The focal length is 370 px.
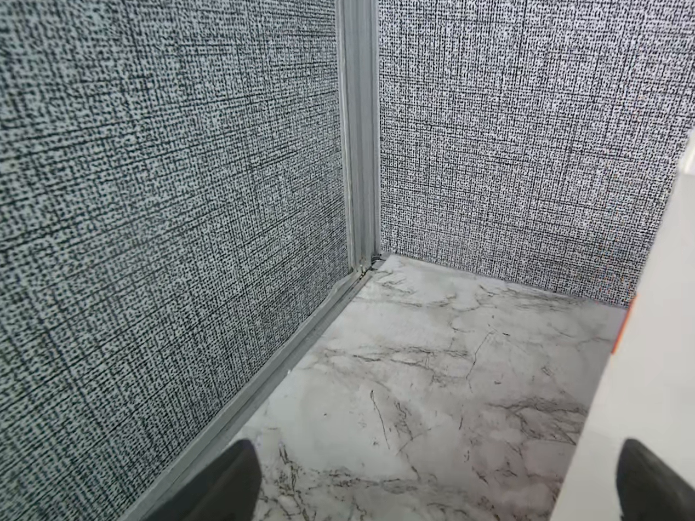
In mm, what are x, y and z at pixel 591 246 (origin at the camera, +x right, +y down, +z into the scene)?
(334, -17, 443)

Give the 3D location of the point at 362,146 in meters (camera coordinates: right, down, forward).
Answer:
(0.025, -0.149, 0.518)

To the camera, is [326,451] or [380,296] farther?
[380,296]

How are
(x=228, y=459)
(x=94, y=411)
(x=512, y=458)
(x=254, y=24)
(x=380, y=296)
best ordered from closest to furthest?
(x=228, y=459) → (x=512, y=458) → (x=94, y=411) → (x=254, y=24) → (x=380, y=296)

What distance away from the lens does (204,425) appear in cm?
41.0

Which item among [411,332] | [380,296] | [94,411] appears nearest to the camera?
[94,411]

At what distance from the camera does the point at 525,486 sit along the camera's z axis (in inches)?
10.44

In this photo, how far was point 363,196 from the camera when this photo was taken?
54.9cm

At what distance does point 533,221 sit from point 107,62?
0.462m

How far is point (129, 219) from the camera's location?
1.004 ft

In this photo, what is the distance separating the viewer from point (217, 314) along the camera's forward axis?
0.395 m

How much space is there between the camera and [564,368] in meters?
0.351

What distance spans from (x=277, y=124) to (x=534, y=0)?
1.034 feet

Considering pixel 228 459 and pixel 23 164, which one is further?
pixel 23 164

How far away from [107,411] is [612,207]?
1.801 ft

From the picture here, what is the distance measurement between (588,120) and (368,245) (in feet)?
1.145

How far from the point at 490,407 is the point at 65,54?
1.271ft

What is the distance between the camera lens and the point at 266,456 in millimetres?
319

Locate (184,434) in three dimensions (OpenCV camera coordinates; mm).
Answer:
(-145, 151, 390)

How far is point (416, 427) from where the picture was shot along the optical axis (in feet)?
1.047

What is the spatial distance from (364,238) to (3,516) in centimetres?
41.9

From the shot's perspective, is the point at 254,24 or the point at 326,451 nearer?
the point at 326,451

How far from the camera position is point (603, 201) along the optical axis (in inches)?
16.39
